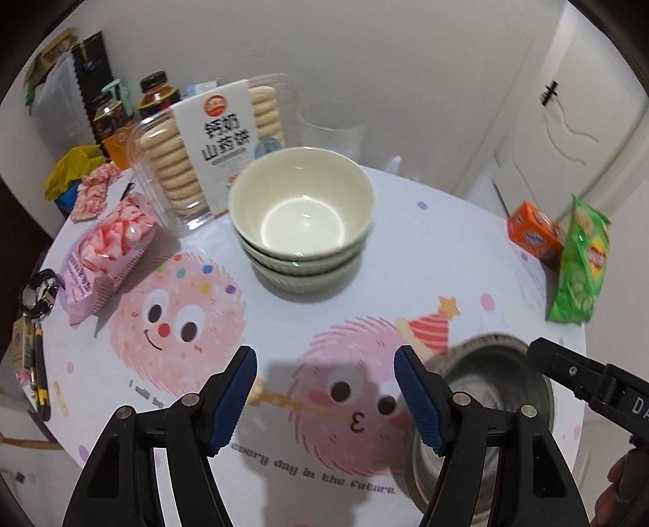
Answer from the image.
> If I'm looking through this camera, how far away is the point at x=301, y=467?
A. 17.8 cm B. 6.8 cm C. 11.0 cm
A
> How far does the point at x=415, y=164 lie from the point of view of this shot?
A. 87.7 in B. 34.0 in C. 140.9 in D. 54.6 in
B
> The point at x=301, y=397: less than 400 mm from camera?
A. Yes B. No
A
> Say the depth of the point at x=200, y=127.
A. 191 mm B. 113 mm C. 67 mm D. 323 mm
A
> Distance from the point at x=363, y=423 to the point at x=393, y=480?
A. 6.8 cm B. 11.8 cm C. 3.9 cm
A
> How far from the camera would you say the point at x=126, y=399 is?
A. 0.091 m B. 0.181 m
B
